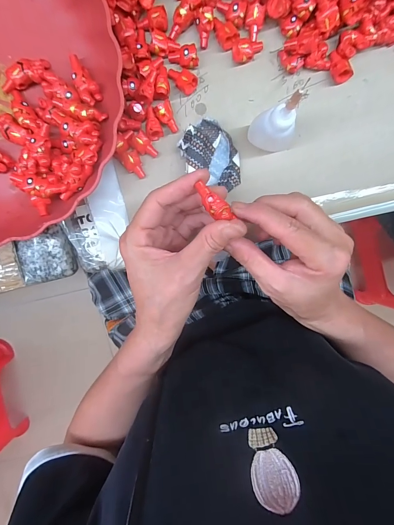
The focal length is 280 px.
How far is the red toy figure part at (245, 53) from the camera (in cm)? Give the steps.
Opposite edges: (231, 50), (262, 50)
True size ≈ 2.7 cm
Apparent size = 262 - 231 = 31 px
Depth = focal length · true size / apparent size = 280 · 2.7 / 31 = 24.4 cm
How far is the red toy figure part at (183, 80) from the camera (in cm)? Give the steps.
Opposite edges: (168, 77), (198, 77)
True size ≈ 2.6 cm
Apparent size = 198 - 168 = 30 px
Depth = focal length · true size / apparent size = 280 · 2.6 / 30 = 24.3 cm
